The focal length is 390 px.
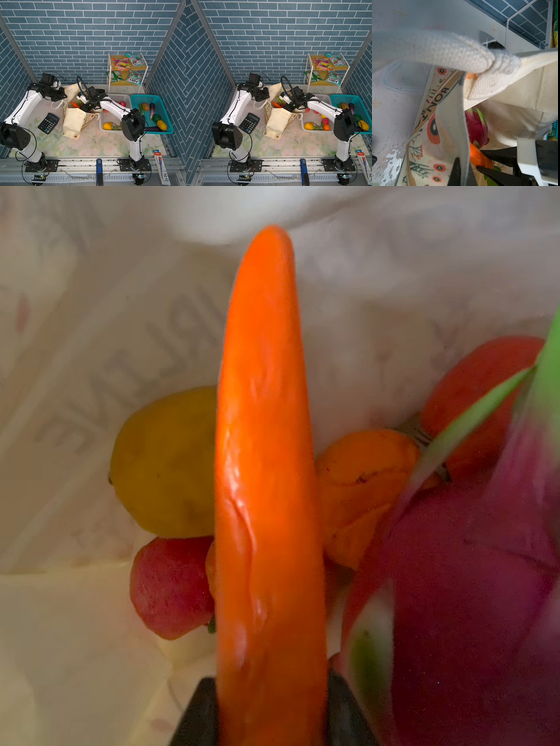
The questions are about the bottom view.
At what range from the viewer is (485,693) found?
10.5 centimetres

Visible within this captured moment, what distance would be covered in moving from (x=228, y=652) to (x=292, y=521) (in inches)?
1.09

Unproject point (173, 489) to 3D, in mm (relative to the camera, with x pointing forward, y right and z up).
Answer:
(157, -43, -9)

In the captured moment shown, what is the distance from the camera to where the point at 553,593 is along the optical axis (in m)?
0.101

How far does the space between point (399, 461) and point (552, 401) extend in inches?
2.62

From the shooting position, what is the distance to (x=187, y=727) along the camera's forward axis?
7.6cm

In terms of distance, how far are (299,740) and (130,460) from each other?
0.383 feet

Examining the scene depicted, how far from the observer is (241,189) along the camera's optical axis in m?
0.092

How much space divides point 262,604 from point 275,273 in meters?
0.068

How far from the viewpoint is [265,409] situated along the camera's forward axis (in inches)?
3.39

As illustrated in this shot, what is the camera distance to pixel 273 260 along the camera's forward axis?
89mm

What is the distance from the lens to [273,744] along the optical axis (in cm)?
7.4

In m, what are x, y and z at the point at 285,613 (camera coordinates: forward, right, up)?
(0.079, 0.001, -0.028)

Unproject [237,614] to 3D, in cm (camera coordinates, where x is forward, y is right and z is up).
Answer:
(7.9, -0.9, -2.8)

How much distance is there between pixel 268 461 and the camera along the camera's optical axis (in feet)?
0.274

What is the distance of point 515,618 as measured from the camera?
4.15 inches

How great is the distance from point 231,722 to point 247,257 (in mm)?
91
